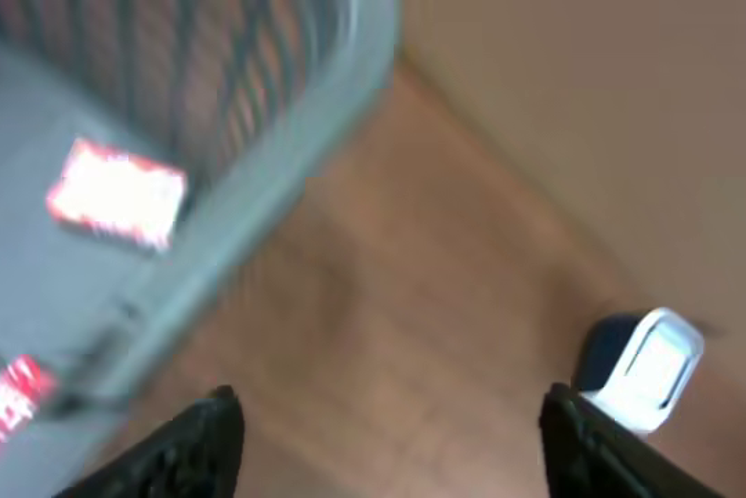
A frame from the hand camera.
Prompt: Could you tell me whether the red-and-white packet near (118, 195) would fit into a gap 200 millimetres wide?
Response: yes

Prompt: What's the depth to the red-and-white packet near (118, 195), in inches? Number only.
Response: 12.5

